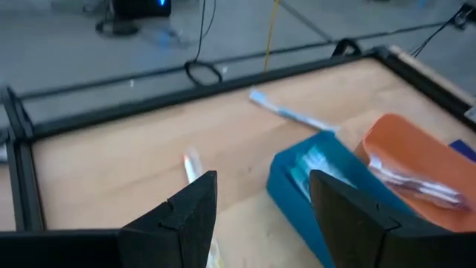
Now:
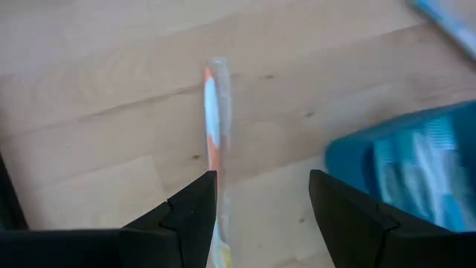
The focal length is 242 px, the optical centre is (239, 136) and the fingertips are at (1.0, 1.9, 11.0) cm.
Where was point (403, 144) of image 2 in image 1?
[302, 164]
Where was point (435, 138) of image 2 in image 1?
[314, 155]
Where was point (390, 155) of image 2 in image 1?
[299, 173]
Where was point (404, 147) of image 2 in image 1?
[304, 166]
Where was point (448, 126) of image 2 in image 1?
[318, 149]
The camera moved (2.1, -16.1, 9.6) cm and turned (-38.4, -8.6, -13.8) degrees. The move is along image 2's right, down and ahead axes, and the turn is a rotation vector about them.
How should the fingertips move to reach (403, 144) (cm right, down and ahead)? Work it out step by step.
Match in image 1: (302, 164)
Lens distortion: small
Without the rotation = (302, 164) rotated by (38.4, 8.6, 13.8) degrees = (368, 9)
Parallax in y = 9 - 144 = -135 px
Pixels from centre = 9 - 136 = -127 px
Depth = (focal length · move down - pixels from centre · move ahead) / parallax = (242 · (-16.1) - (-127) · 9.6) / (-135) = (-3896.2 - (-1219.2)) / (-135) = -2677 / (-135) = 19.8 cm
Right of the camera = (x - centre x) · depth / focal length = (403 - 239) · 19.8 / 242 = 13.4 cm
Down from the camera = (y - centre y) · depth / focal length = (144 - 136) · 19.8 / 242 = 0.7 cm
From the fingertips = (right, down, depth) - fingertips = (13.4, 0.7, 19.8) - (1.0, 1.9, 11.0) = (12.4, -1.2, 8.8) cm
Between the fingers? no
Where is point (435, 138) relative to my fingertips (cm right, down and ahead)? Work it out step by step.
Match in image 1: (314, 155)
Lens distortion: small
Without the rotation = (314, 155) rotated by (38.4, 8.6, 13.8) degrees = (389, 0)
Parallax in y = 0 - 138 = -138 px
Pixels from centre = 0 - 136 = -136 px
Depth = (focal length · move down - pixels from centre · move ahead) / parallax = (242 · (-16.1) - (-136) · 9.6) / (-138) = (-3896.2 - (-1305.6)) / (-138) = -2590.6 / (-138) = 18.8 cm
Right of the camera ≈ 15.4 cm
Down from the camera ≈ 0.1 cm
From the fingertips = (right, down, depth) - fingertips = (15.4, 0.1, 18.8) - (1.0, 1.9, 11.0) = (14.4, -1.8, 7.8) cm
Between the fingers? no
